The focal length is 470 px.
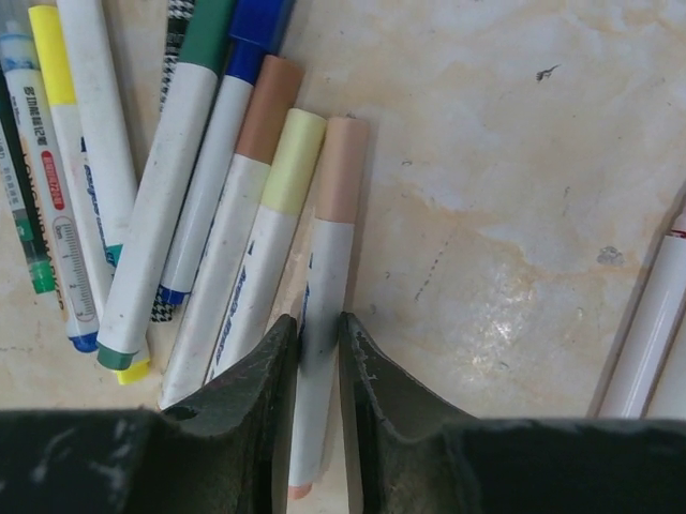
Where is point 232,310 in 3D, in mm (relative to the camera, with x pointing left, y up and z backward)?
(36, -17, -150)

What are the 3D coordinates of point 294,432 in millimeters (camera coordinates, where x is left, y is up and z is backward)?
(16, -57, -150)

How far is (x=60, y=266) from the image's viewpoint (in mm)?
146

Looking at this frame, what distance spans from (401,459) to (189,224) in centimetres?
11.2

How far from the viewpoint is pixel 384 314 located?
0.15 metres

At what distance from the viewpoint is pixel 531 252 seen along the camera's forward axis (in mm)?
143

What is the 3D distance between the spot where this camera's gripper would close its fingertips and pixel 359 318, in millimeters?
13

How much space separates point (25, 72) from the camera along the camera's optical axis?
142mm

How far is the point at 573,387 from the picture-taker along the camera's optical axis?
147mm

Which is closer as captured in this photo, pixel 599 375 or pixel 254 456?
pixel 254 456

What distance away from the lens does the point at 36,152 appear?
5.64 inches

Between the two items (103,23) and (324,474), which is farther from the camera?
(324,474)

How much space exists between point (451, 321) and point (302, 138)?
0.07 meters

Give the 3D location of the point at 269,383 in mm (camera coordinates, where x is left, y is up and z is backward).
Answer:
(14, -24, -88)

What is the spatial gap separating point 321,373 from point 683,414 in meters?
0.11

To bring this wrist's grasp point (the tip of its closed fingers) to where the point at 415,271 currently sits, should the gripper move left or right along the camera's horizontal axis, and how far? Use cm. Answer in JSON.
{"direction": "right", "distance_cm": 3.1}

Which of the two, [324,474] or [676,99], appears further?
[324,474]

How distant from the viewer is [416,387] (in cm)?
8.9

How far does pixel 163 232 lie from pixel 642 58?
14.8cm

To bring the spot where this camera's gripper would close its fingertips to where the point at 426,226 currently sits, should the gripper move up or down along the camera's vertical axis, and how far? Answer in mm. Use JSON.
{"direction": "up", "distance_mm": 31}

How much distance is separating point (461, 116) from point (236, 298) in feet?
0.29

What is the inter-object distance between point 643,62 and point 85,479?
163 mm

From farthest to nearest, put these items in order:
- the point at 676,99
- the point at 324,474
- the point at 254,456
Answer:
the point at 324,474 > the point at 676,99 > the point at 254,456

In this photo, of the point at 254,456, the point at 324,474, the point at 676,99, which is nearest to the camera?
the point at 254,456

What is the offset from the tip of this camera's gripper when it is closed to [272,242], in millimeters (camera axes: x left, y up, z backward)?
(15, 26, 2)

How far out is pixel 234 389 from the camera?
0.279 ft

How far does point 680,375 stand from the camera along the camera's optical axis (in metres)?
0.14
